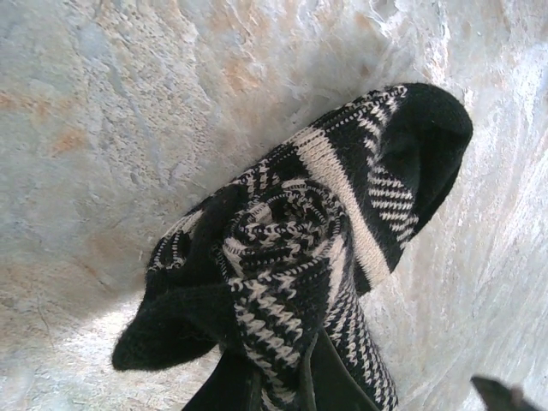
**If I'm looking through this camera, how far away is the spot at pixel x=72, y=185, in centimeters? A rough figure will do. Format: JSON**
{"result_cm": 9}

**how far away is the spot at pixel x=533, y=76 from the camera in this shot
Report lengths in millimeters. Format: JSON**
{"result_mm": 207}

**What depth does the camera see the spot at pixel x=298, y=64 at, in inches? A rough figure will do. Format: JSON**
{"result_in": 4}

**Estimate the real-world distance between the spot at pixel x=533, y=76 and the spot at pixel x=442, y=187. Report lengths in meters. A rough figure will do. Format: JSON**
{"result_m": 0.13}

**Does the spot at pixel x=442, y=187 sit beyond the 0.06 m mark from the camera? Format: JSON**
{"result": true}

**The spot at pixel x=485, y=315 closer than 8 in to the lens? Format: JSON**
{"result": false}

